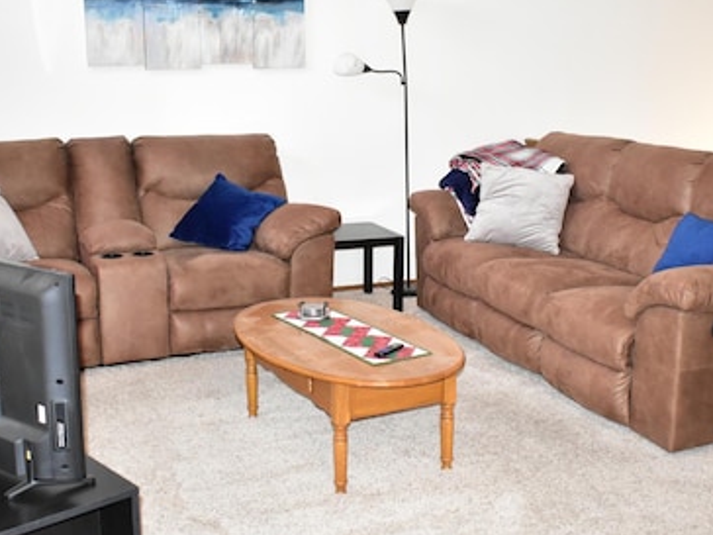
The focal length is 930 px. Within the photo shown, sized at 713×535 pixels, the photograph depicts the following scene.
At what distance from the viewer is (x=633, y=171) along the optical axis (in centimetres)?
450

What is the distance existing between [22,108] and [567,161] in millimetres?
2929

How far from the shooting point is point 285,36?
5294 millimetres

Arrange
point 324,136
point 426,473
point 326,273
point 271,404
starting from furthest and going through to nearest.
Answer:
point 324,136 → point 326,273 → point 271,404 → point 426,473

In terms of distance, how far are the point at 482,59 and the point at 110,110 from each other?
2.32m

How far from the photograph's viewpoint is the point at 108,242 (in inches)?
170

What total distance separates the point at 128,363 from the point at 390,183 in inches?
84.9

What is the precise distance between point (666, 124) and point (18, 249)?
439cm

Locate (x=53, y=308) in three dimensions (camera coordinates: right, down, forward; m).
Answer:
(-0.55, 0.07, 1.69)

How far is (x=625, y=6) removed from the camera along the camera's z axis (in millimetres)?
6153

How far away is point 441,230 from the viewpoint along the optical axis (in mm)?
4915

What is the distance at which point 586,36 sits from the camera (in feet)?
20.0

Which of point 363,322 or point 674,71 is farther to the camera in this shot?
point 674,71

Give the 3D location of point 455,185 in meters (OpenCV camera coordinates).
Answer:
(0.54, -0.45, 5.06)

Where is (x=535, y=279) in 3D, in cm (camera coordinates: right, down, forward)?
(78, 5, 407)

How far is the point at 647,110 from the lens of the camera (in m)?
6.37

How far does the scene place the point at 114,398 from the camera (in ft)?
12.8

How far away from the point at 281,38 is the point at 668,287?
2.91 m

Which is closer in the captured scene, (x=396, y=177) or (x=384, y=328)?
(x=384, y=328)

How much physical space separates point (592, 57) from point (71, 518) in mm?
5194

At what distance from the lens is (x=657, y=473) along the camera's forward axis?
3195 millimetres

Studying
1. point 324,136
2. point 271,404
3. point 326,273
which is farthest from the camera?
point 324,136
